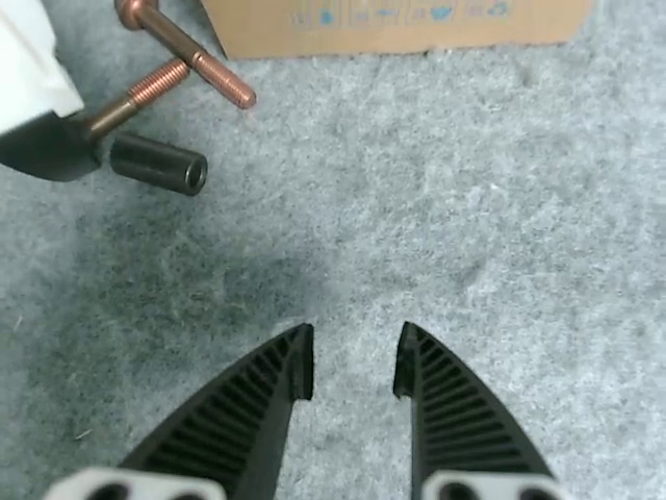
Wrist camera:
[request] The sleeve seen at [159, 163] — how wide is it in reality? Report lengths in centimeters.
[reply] approx. 1.8 cm
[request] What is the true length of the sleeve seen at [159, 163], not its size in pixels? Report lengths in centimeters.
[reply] approx. 3.9 cm
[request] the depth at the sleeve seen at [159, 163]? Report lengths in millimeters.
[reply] approx. 189 mm
